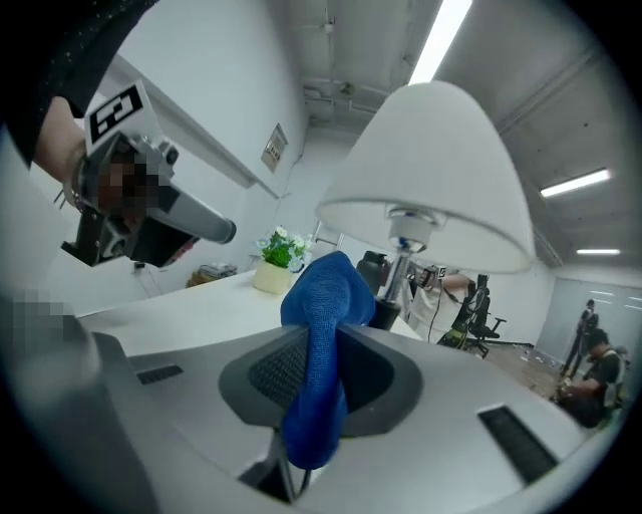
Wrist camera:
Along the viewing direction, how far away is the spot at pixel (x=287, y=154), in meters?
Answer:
The depth is 2.142 m.
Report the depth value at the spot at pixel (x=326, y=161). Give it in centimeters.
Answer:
245.1 cm, roughly.
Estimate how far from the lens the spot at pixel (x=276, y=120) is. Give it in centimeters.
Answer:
Roughly 152.1 cm.
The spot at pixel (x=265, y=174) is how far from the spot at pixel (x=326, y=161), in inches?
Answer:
Looks like 46.9 in.
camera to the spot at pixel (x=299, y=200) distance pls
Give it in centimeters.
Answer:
Somewhere near 249.8 cm.
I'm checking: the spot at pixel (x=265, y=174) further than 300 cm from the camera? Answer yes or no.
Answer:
No.
